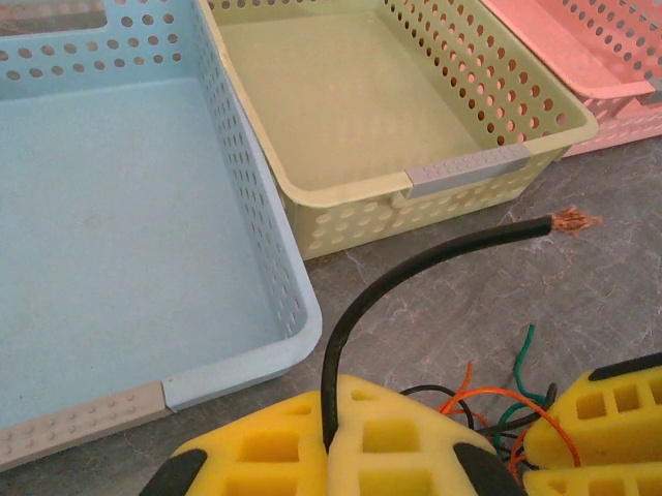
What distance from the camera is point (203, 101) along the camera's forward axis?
335mm

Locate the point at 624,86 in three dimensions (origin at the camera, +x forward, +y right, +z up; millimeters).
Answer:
(271, 201, 110)

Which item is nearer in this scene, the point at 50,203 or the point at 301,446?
the point at 301,446

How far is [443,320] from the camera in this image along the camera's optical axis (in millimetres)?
264

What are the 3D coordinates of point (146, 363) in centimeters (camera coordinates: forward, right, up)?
(22.6, -10.1, -6.4)

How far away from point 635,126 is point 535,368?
23.6 centimetres

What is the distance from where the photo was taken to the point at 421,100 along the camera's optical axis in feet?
1.200

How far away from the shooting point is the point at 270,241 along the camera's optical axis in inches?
8.27

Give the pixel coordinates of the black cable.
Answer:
(414, 264)

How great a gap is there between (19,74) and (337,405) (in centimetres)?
35.8

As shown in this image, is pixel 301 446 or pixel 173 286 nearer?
pixel 301 446

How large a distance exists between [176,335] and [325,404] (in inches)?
7.37

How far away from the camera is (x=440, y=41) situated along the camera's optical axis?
0.360 metres

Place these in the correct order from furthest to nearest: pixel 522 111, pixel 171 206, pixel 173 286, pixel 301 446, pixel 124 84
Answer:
pixel 124 84 > pixel 522 111 > pixel 171 206 > pixel 173 286 > pixel 301 446

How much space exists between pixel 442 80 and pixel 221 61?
0.705 ft

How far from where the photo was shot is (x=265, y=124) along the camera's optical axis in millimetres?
327

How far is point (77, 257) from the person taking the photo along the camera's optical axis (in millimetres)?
253

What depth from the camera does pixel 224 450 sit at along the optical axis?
0.064 meters
